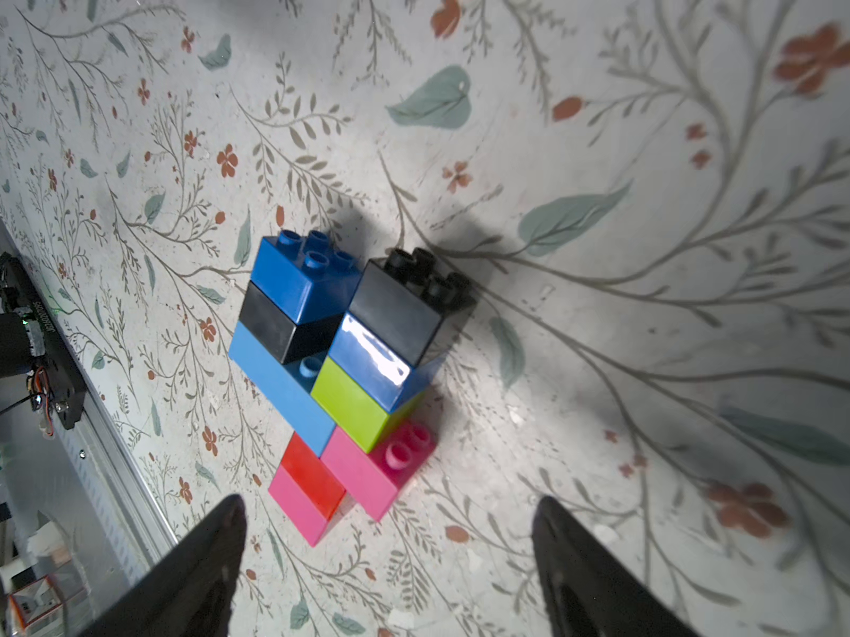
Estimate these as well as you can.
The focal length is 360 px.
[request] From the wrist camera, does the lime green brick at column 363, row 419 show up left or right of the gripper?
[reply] left
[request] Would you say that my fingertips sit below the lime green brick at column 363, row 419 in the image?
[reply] yes
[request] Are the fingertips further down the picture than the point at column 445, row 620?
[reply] no
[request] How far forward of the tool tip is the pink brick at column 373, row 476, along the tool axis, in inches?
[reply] ~1.1 in
